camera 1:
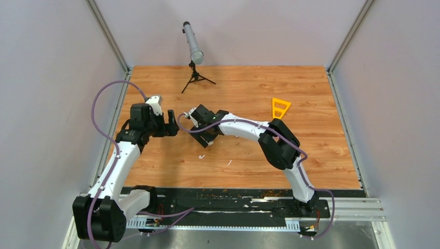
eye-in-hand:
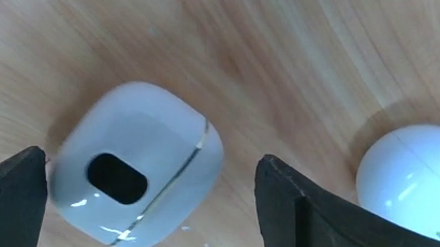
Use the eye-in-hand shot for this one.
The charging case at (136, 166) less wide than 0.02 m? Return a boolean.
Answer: false
